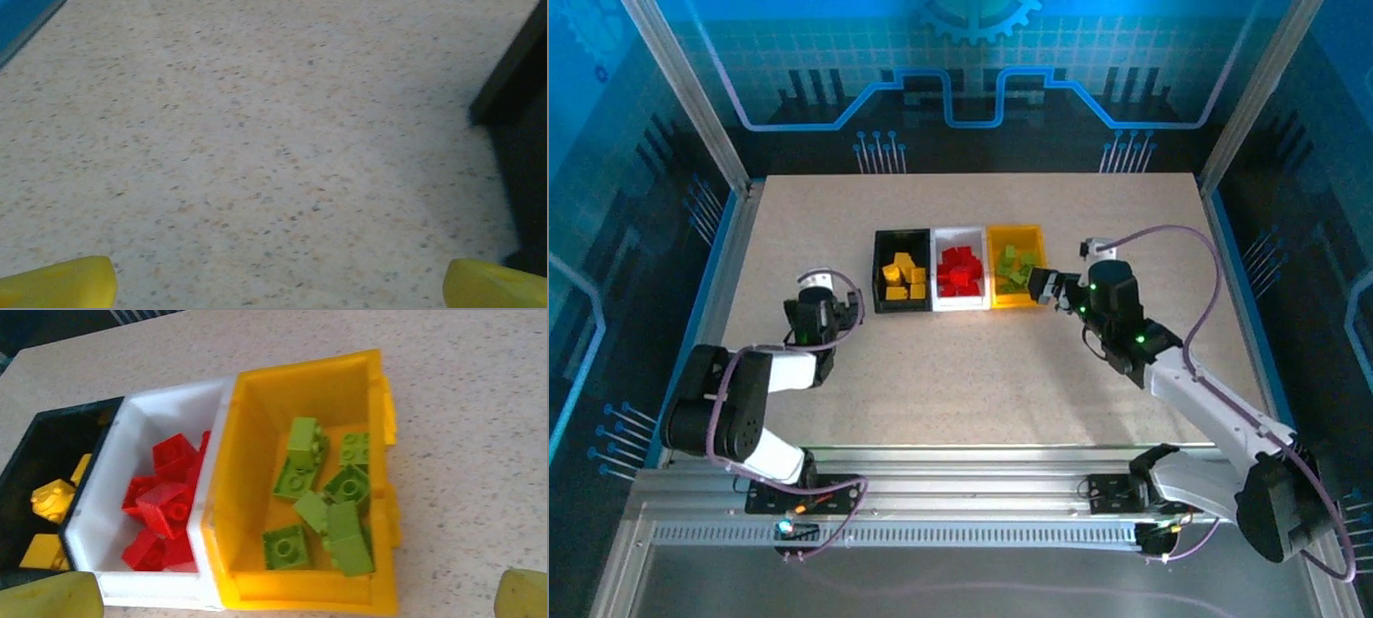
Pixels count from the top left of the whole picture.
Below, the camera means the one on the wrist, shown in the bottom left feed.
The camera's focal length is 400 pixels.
Q1. I need the distance between the fingertips and the red legos at pixel x=163, y=503. (in inches)
A1. approx 9.1 in

